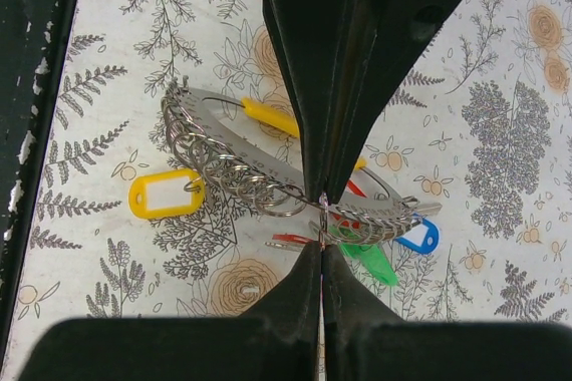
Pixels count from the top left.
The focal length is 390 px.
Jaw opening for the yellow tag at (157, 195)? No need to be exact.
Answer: 22 millimetres
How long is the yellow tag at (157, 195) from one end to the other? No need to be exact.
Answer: 39 millimetres
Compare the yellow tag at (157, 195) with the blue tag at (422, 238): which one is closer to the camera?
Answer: the yellow tag
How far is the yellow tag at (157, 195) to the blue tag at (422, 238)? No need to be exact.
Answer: 164 millimetres
